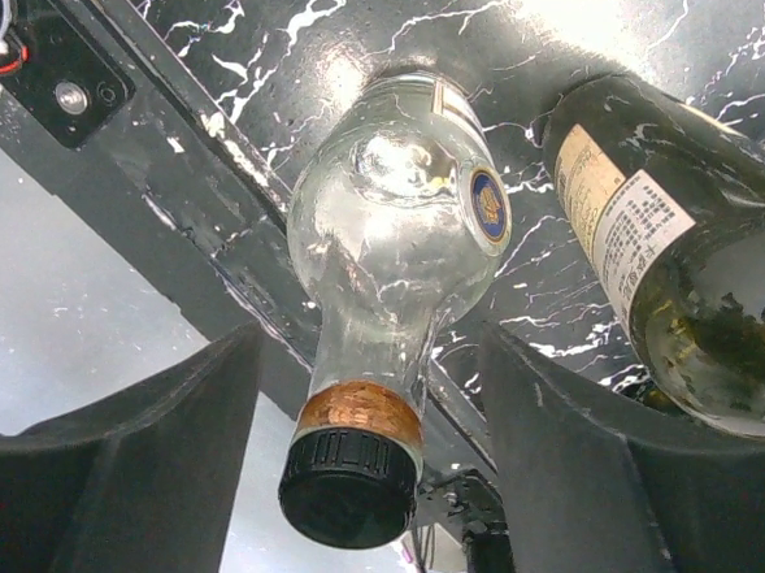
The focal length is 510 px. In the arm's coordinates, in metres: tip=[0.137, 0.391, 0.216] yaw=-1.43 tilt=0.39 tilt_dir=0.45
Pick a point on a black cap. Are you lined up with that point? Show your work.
Black cap: at (346, 489)
Going straight down, the gripper lands at: (369, 334)
Error right in the image ~ 0.004 m
Error up in the image ~ 0.004 m
Image right, in the arm's axes = (cos(yaw), sin(yaw)) = (cos(-1.43), sin(-1.43)) = (0.140, -0.990)
Image up, in the arm's axes = (-sin(yaw), cos(yaw)) = (0.990, 0.140)
Move = error right * image right + error up * image up = 0.004 * (0.140, -0.990) + 0.004 * (0.990, 0.140) = (0.005, -0.003) m
Target = tip + move = (0.137, 0.391) + (0.005, -0.003) = (0.142, 0.388) m
Distance to move = sqrt(0.005**2 + (-0.003)**2) = 0.006 m
Lined up (within 0.02 m)? 0.006 < 0.02, so yes
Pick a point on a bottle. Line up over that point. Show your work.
Bottle: at (676, 203)
Going straight down, the gripper lands at: (369, 334)
Error right in the image ~ 0.091 m
Error up in the image ~ 0.031 m
Image right, in the arm's axes = (cos(yaw), sin(yaw)) = (cos(-1.43), sin(-1.43)) = (0.140, -0.990)
Image up, in the arm's axes = (-sin(yaw), cos(yaw)) = (0.990, 0.140)
Move = error right * image right + error up * image up = 0.091 * (0.140, -0.990) + 0.031 * (0.990, 0.140) = (0.043, -0.086) m
Target = tip + move = (0.137, 0.391) + (0.043, -0.086) = (0.180, 0.305) m
Distance to move = sqrt(0.043**2 + (-0.086)**2) = 0.096 m
Lined up before moving (within 0.02 m)? 0.096 >= 0.02, so no
